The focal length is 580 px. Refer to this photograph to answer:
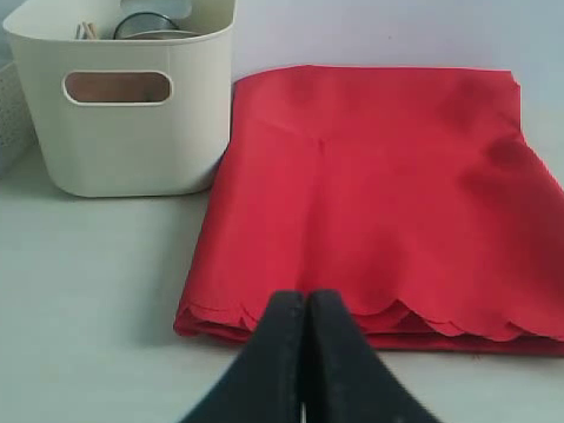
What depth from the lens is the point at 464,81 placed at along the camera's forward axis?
0.608m

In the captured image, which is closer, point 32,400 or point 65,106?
point 32,400

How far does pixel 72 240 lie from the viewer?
459 millimetres

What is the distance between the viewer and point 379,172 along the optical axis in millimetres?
523

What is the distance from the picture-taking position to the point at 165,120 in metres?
0.455

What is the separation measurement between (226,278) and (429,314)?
134 mm

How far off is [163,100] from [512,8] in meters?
0.399

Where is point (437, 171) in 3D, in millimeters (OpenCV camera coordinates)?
(143, -37, 527)

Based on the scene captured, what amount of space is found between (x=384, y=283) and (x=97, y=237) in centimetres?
22.6

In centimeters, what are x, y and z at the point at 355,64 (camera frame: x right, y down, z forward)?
(8.4, -17.0, 66.0)

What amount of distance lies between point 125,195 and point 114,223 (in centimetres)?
3.4

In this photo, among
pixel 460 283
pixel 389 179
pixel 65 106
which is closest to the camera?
pixel 460 283

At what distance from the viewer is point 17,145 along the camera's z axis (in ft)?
1.842

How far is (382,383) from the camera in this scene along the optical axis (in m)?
0.083

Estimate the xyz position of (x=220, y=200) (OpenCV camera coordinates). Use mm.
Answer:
(-47, -8, 448)

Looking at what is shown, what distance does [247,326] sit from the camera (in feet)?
1.192

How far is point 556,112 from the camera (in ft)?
2.152

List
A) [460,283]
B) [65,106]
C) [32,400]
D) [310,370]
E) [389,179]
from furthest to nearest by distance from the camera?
[389,179] > [65,106] > [460,283] > [32,400] > [310,370]

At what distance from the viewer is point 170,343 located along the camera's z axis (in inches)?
14.69

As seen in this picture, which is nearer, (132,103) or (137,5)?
(132,103)

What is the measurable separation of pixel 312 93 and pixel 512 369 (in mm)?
360

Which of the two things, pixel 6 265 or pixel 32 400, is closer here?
pixel 32 400
